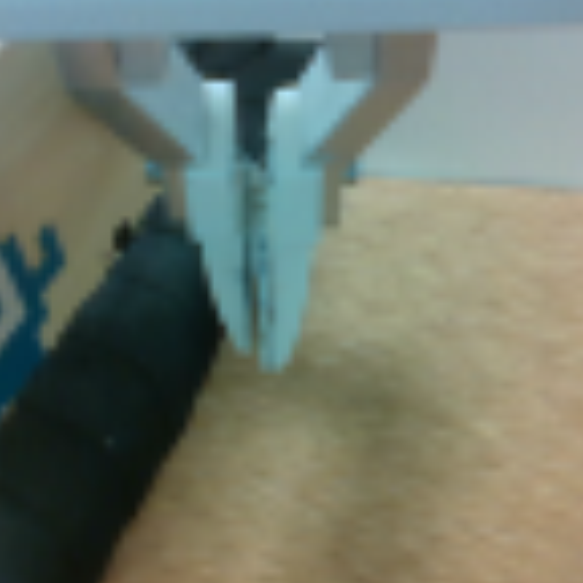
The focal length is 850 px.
- Which has more distance from the camera: pixel column 433, row 400 or pixel column 125, row 578?
- Pixel column 433, row 400
- Which has more distance from the camera: pixel column 303, row 376 or pixel column 530, row 141?
- Pixel column 530, row 141
- Which has more distance from the camera: pixel column 376, row 198 or pixel column 473, row 408?
- Pixel column 376, row 198
